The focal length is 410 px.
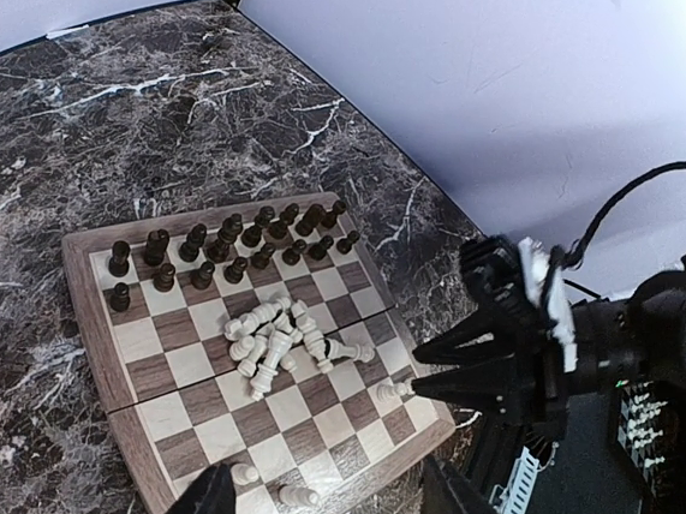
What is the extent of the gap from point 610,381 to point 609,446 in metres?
0.52

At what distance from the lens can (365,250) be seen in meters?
0.43

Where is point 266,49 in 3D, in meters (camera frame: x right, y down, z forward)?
(-0.115, -0.322, 0.578)

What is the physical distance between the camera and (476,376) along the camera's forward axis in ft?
0.77

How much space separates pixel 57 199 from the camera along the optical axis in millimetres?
303

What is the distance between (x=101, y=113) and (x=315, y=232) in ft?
0.87

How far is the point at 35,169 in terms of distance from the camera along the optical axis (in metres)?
0.30

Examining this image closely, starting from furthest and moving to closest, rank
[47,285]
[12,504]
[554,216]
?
[554,216]
[47,285]
[12,504]

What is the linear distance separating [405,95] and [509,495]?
597mm

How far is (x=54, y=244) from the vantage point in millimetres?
286

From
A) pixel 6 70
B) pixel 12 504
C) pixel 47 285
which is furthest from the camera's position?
pixel 6 70

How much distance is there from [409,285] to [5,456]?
17.21 inches

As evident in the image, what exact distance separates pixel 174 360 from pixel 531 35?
1.950ft

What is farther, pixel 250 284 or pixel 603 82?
pixel 603 82

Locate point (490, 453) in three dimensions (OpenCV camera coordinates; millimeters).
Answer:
(174, 226, 422)

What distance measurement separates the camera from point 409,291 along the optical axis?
1.566 feet

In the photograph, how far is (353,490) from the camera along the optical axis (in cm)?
29.8

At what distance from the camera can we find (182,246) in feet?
1.03

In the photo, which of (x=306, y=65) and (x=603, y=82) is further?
(x=306, y=65)

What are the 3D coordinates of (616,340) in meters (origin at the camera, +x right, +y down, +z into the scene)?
(0.163, 0.048, 0.205)

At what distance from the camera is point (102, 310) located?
0.26 metres

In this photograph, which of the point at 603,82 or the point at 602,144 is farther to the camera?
the point at 602,144

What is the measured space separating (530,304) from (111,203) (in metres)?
0.34
